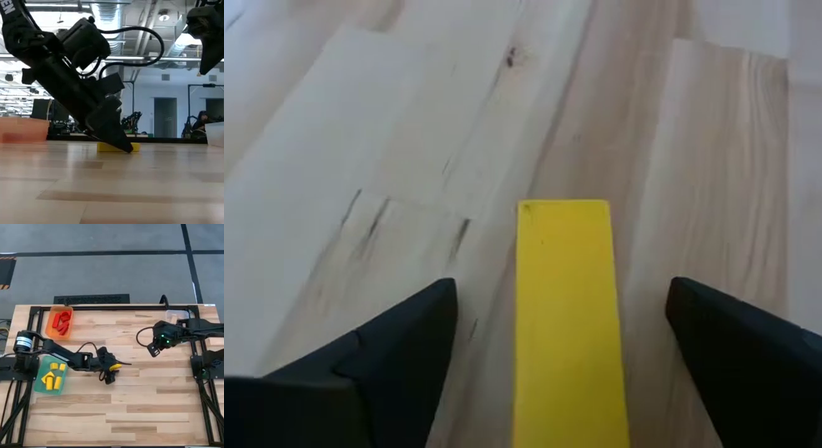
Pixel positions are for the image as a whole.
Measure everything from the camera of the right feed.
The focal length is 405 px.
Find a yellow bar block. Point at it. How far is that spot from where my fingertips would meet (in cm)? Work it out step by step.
Where the fingertips would meet: at (564, 298), depth ≈ 11.0 cm
Yellow bar block: at (567, 327), depth ≈ 8.8 cm
Forward = object depth - fingertip depth = 8.8 - 11.0 = -2.2 cm
Right of the fingertips ≈ -0.1 cm
Down from the fingertips ≈ 0.2 cm
Straight-line distance = √(forward² + right² + down²) = √((-2.2)² + (-0.1)² + 0.2²) = 2.2 cm
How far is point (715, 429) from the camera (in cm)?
8.7
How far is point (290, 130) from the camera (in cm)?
11.9
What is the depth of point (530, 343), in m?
0.09
